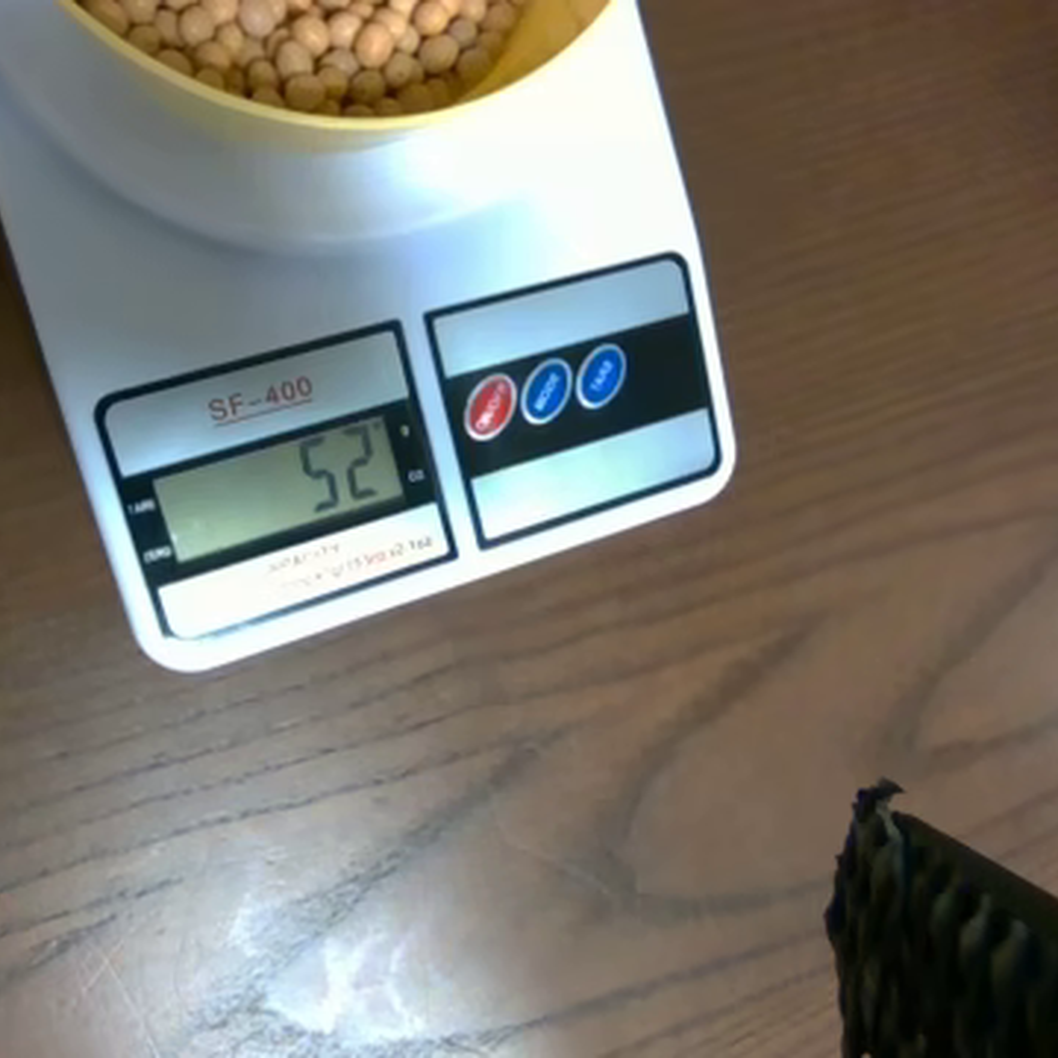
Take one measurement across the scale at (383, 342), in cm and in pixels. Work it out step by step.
Actual size ≈ 15.0 cm
Edge pixels: (43, 344), (671, 148)
Apparent size = √((671 - 43)² + (344 - 148)²) = 658 px
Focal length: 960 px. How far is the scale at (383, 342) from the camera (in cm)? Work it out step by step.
Depth = focal length · actual size / apparent size = 960 · 15.0 / 658 = 21.9 cm
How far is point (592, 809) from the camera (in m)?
0.248
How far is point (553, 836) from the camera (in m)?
0.245
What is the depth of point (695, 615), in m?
0.255
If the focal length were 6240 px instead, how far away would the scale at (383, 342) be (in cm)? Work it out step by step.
Depth = focal length · actual size / apparent size = 6240 · 15.0 / 658 = 142.2 cm
